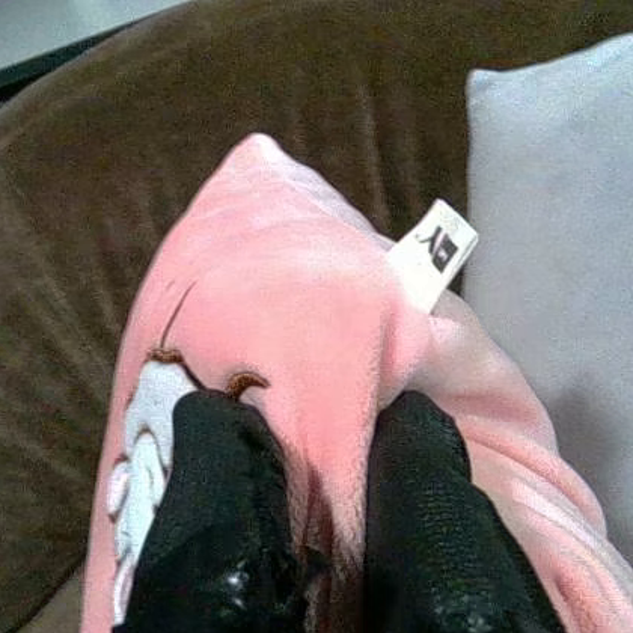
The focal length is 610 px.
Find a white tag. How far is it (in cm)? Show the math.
Pixel: (428, 256)
Edge pixels: (409, 232), (455, 275)
Apparent size = √((455 − 409)² + (275 − 232)²) = 63 px
Real size ≈ 1.3 cm
Distance = focal length × real size / apparent size = 610 × 1.3 / 63 = 12.6 cm
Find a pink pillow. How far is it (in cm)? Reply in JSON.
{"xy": [275, 287], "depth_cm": 9.5}
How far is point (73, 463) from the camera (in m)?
0.549
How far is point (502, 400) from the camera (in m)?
0.118
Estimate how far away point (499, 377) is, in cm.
11.6
